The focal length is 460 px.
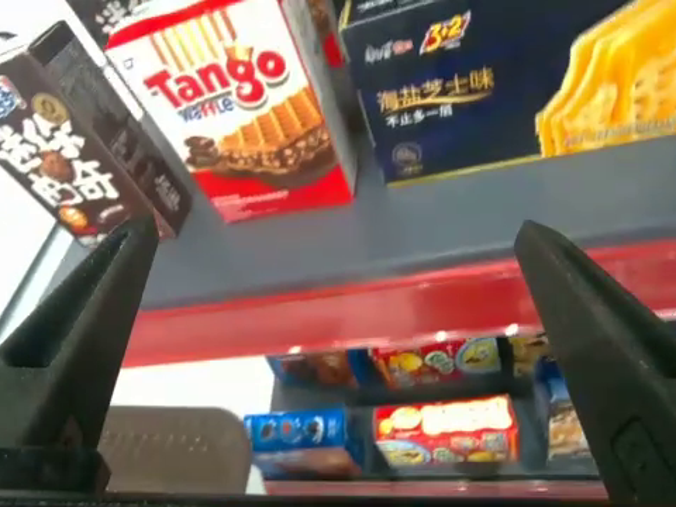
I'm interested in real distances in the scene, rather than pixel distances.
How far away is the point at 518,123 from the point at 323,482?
0.511 m

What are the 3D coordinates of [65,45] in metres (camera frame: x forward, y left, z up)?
(0.253, 0.156, 0.119)

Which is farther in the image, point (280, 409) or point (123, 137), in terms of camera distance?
point (280, 409)

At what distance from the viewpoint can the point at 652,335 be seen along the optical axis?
8.9 centimetres

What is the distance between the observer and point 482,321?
0.256m

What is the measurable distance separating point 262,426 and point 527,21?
1.685 feet

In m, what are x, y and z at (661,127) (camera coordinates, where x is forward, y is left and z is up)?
(0.259, -0.170, 0.067)

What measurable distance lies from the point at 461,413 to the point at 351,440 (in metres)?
0.136

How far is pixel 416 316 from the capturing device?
26.2 centimetres

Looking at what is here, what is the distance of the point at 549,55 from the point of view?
230mm

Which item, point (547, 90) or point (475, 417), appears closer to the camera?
point (547, 90)

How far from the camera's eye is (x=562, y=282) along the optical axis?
107 millimetres

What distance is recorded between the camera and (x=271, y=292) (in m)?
0.277

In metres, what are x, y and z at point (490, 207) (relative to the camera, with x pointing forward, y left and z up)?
(0.266, -0.085, 0.025)

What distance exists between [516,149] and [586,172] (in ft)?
0.125

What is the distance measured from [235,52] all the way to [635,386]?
21.1 cm

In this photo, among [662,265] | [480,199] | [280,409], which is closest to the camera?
[662,265]

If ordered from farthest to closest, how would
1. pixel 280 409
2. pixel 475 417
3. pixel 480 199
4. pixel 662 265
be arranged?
pixel 280 409 → pixel 475 417 → pixel 480 199 → pixel 662 265

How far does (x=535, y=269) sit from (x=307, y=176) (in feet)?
0.611

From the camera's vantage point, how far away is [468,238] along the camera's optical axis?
25.6 centimetres

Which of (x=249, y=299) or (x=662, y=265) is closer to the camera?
(x=662, y=265)

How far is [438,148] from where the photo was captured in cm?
27.5

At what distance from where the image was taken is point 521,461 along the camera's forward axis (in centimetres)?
54.7
